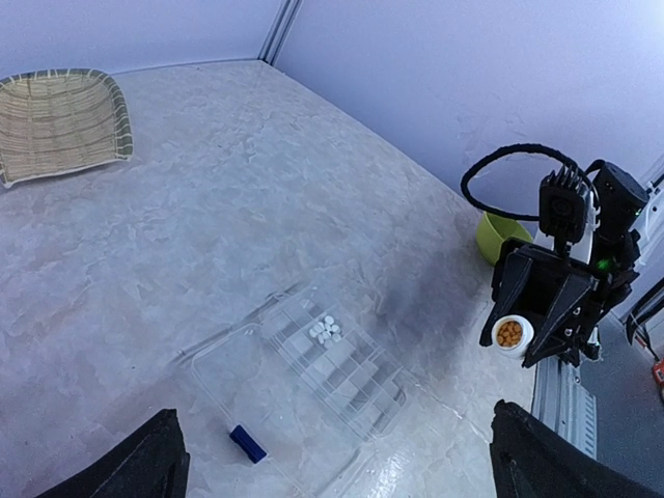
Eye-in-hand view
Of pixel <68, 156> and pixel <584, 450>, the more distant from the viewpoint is pixel <584, 450>.
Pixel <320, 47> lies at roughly 719mm from the camera.
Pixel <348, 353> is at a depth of 293mm.
